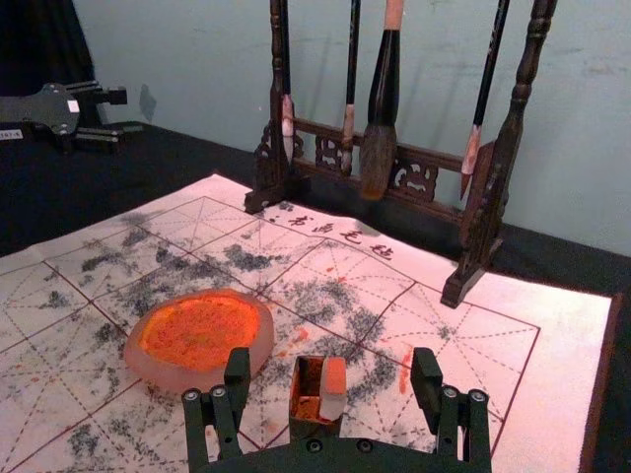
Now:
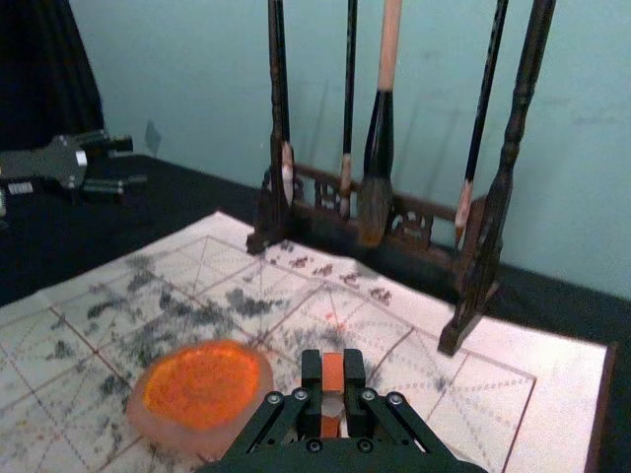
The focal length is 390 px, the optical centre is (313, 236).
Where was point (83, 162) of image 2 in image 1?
[75, 110]
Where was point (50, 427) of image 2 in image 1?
[45, 370]
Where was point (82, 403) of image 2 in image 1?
[77, 349]
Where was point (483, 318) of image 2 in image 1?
[486, 273]
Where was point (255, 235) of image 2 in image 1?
[254, 193]
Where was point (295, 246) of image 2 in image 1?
[294, 206]
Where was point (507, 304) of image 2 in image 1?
[510, 260]
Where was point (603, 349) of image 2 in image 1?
[608, 300]
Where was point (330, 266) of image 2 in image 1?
[331, 225]
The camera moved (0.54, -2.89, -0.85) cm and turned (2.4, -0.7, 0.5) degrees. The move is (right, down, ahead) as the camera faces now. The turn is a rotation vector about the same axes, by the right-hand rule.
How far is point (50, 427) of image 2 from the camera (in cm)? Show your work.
Same point in image 1: (45, 370)
Lens distortion: small
Without the rotation = (45, 370) rotated by (-2.4, 0.7, -0.5) degrees = (49, 390)
Disparity in y = 390 - 427 = -37 px
Pixels from centre = 390 - 236 = 154 px
Depth = (focal length × move down - pixels from centre × move ahead) / disparity = (390 × (-2.89) - 154 × (-0.85)) / (-37) = (-1127.1 - (-130.9)) / (-37) = -996.2 / (-37) = 26.9 cm
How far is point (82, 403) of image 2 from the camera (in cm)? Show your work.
Same point in image 1: (77, 349)
Lens distortion: small
Without the rotation = (77, 349) rotated by (-2.4, 0.7, -0.5) degrees = (81, 368)
Disparity in y = 368 - 403 = -35 px
Pixels from centre = 368 - 236 = 132 px
Depth = (focal length × move down - pixels from centre × move ahead) / disparity = (390 × (-2.89) - 132 × (-0.85)) / (-35) = (-1127.1 - (-112.2)) / (-35) = -1014.9 / (-35) = 29.0 cm
